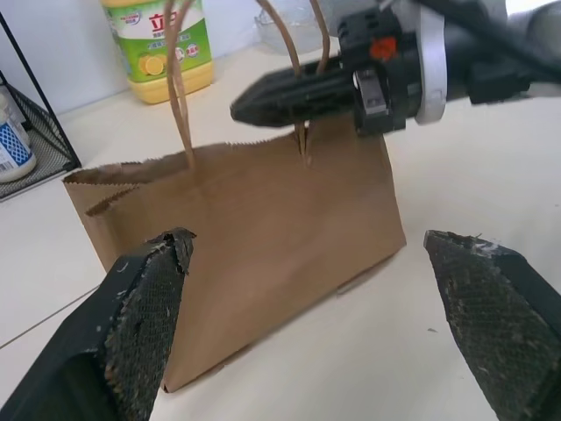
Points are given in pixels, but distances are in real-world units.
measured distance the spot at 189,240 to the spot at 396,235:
8.5 inches
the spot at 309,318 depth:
10.4 inches
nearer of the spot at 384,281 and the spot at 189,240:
the spot at 189,240
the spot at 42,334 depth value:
10.7 inches
